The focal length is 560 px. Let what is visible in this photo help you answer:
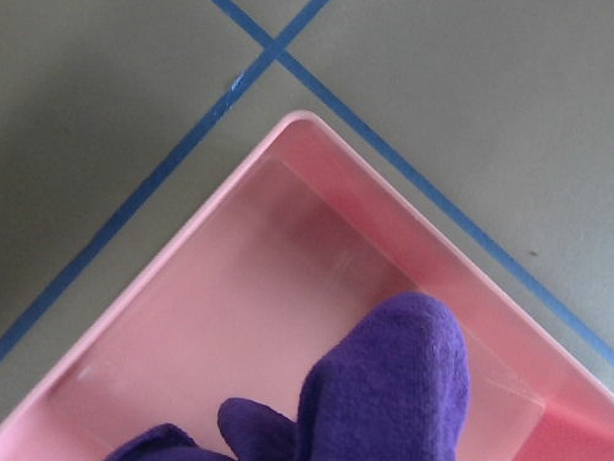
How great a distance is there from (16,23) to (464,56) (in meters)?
0.322

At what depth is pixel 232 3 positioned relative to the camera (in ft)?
1.309

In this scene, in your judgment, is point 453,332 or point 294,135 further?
point 294,135

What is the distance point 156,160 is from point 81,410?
17.1cm

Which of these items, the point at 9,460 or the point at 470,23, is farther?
the point at 470,23

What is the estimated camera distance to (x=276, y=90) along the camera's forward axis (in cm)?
40.6

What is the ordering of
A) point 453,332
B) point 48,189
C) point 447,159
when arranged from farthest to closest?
point 447,159 > point 48,189 > point 453,332

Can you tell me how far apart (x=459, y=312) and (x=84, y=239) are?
26.9 centimetres

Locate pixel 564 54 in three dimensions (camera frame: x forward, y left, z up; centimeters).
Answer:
(46.0, -21.5, 14.8)

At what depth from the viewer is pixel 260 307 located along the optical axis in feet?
1.319

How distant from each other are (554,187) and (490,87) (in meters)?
0.099

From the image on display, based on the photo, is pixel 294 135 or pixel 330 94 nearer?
pixel 294 135

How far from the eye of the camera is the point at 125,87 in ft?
1.257

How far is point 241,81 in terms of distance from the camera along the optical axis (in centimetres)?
40.1

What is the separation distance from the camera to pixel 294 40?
409 mm

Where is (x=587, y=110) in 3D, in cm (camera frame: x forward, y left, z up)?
(46.6, -23.7, 10.1)

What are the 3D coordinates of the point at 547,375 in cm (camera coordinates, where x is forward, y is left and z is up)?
(42.7, -18.2, -11.0)

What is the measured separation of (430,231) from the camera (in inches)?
12.66

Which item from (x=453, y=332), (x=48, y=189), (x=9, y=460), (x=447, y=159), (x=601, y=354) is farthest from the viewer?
(x=601, y=354)

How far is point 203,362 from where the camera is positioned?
394mm

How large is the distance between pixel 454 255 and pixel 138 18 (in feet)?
0.864

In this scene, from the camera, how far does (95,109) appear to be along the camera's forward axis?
1.244 ft

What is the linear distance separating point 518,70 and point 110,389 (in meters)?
0.389
